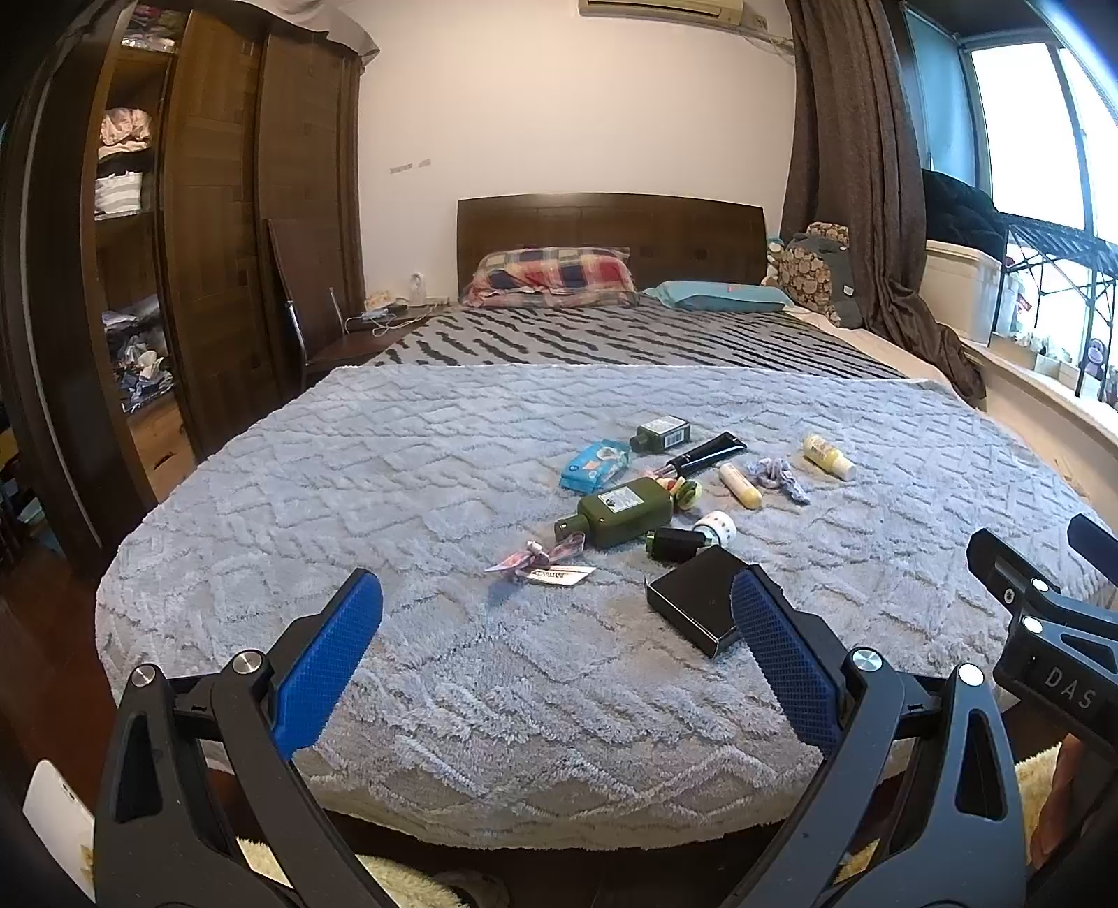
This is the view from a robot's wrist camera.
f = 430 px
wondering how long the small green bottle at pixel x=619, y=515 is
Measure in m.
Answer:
~0.107 meters
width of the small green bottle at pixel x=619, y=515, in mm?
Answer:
~48 millimeters
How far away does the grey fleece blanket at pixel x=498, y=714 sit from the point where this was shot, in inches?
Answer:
~8.8 inches
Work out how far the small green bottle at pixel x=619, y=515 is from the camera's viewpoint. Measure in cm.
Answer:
~35.6 centimeters
